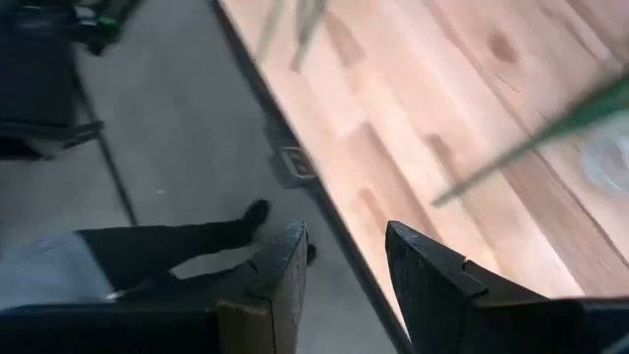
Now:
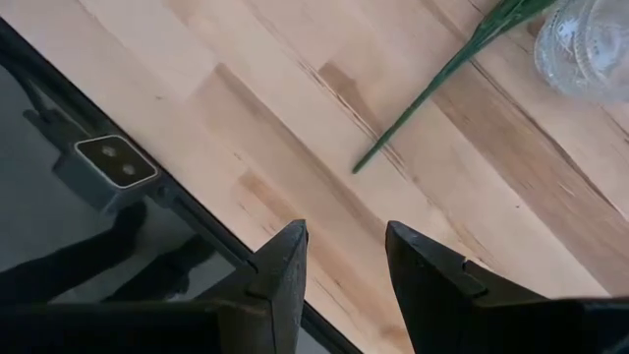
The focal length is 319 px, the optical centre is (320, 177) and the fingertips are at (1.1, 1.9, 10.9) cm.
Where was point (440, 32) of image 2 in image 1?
[515, 129]
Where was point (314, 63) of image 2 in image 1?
[424, 132]
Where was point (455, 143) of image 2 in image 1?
[513, 204]
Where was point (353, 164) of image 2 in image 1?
[433, 200]
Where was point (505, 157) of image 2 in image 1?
[551, 224]
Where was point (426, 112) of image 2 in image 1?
[495, 178]
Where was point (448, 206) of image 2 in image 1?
[499, 248]
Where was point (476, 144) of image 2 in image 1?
[529, 208]
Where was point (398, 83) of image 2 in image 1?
[478, 155]
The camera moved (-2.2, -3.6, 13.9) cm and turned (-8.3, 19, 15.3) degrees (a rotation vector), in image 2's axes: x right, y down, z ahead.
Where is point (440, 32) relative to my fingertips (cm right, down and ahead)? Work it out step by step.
In image 1: (515, 129)
Lens distortion: small
Without the rotation = (515, 129) rotated by (8.3, -19, -15.3) degrees = (373, 57)
Parallax in x = 373 - 440 = -67 px
Pixels from centre = 373 - 320 = 53 px
Depth = (focal length * move right - pixels from centre * move ahead) / parallax = (319 * (-2.2) - 53 * 13.9) / (-67) = (-701.8 - 736.7) / (-67) = -1438.5 / (-67) = 21.5 cm
Right of the camera = (x - centre x) * depth / focal length = (440 - 320) * 21.5 / 319 = 8.1 cm
Down from the camera = (y - centre y) * depth / focal length = (32 - 177) * 21.5 / 319 = -9.8 cm
From the fingertips = (right, down, depth) - fingertips = (8.1, -9.8, 21.5) - (1.1, 1.9, 10.9) = (7.0, -11.7, 10.6) cm
Would the fingertips close on that exact spot? no
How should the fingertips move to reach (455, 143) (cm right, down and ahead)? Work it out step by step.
In image 1: (513, 204)
Lens distortion: small
Without the rotation = (513, 204) rotated by (8.3, -19, -15.3) degrees = (385, 125)
Parallax in x = 385 - 455 = -70 px
Pixels from centre = 385 - 320 = 65 px
Depth = (focal length * move right - pixels from centre * move ahead) / parallax = (319 * (-2.2) - 65 * 13.9) / (-70) = (-701.8 - 903.5) / (-70) = -1605.3 / (-70) = 22.9 cm
Right of the camera = (x - centre x) * depth / focal length = (455 - 320) * 22.9 / 319 = 9.7 cm
Down from the camera = (y - centre y) * depth / focal length = (143 - 177) * 22.9 / 319 = -2.4 cm
From the fingertips = (right, down, depth) - fingertips = (9.7, -2.4, 22.9) - (1.1, 1.9, 10.9) = (8.6, -4.3, 12.0) cm
Would the fingertips close on that exact spot? no
